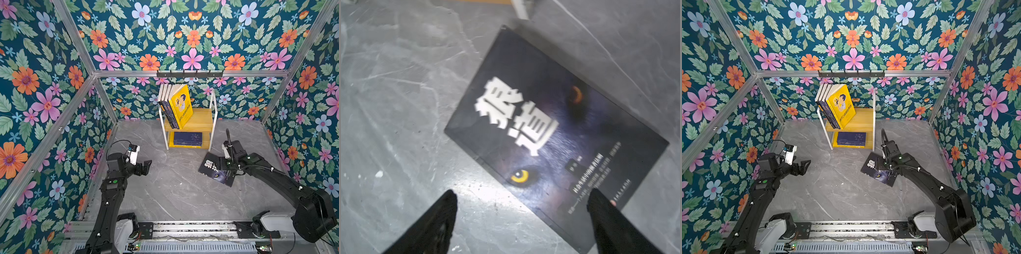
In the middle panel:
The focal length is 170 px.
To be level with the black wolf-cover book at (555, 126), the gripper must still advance 3.7in.
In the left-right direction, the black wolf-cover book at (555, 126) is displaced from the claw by 1.6in right.
